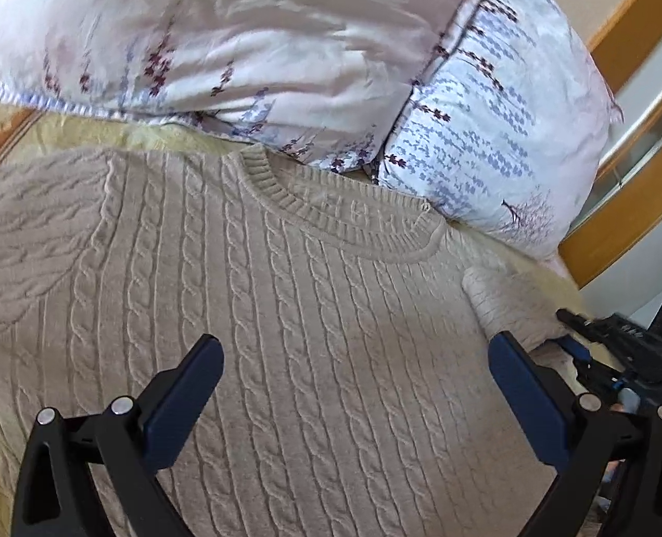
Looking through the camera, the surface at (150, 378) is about 5.0 inches away.
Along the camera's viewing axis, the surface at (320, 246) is 9.3 inches out.
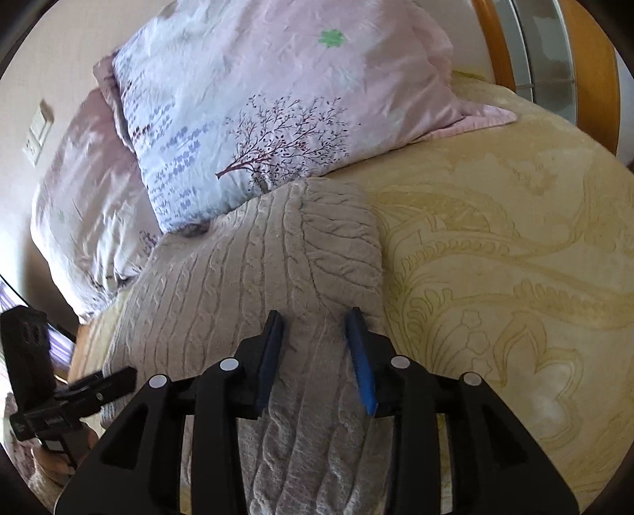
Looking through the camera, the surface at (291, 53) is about 6.4 inches away.
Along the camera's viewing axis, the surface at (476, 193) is 5.9 inches out.
